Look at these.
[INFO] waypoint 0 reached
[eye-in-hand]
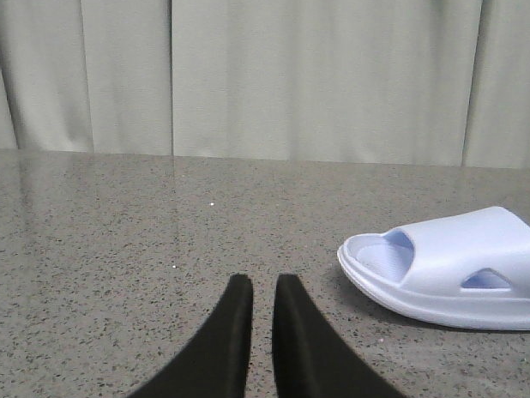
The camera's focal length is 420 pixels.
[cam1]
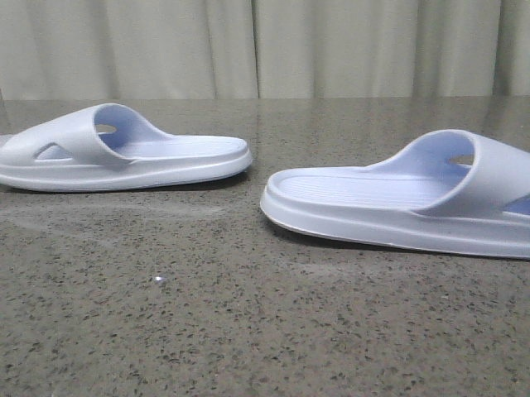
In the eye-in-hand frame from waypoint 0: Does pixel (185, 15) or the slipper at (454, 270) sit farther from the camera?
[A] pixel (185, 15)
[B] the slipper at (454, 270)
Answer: A
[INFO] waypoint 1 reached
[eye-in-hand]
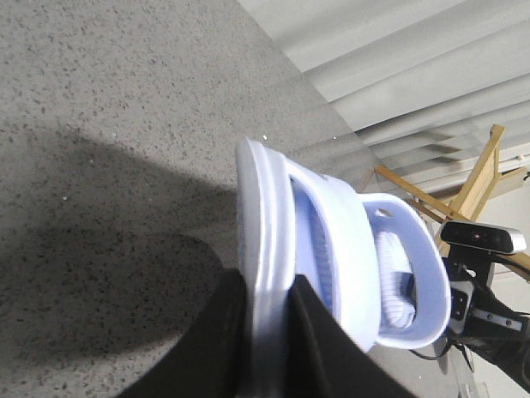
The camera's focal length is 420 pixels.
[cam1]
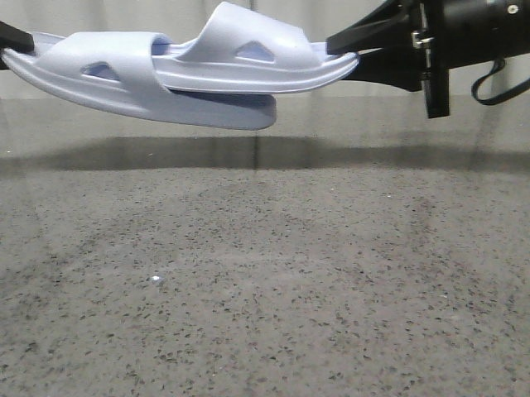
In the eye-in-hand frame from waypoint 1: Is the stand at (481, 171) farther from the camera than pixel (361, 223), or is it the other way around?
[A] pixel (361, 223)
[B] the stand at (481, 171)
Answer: B
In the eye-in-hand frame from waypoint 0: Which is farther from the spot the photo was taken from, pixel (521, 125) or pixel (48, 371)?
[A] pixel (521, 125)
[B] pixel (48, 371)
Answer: A
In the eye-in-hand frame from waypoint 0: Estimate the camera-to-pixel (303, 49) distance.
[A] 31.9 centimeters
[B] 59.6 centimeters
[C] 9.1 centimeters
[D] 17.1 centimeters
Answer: B
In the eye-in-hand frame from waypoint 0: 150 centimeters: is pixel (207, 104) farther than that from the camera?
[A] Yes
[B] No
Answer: B
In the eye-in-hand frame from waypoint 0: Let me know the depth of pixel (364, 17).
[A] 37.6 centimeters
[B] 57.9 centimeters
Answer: B
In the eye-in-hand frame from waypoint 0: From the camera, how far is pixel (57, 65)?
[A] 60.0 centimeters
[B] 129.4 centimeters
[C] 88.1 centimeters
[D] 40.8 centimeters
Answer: A
